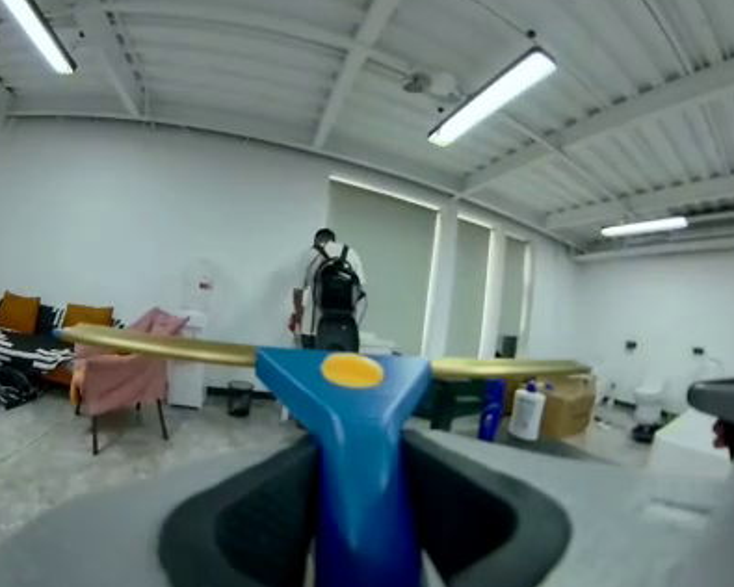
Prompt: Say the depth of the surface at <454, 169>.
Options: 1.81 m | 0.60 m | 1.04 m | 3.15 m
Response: 3.15 m

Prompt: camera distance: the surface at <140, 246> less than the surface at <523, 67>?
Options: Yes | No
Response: No

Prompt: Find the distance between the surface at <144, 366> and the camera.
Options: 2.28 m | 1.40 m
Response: 1.40 m

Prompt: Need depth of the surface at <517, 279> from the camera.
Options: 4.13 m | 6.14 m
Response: 4.13 m

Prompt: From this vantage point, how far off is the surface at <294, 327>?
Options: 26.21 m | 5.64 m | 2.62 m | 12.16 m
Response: 2.62 m

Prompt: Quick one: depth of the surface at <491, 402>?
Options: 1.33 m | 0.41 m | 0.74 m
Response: 0.74 m

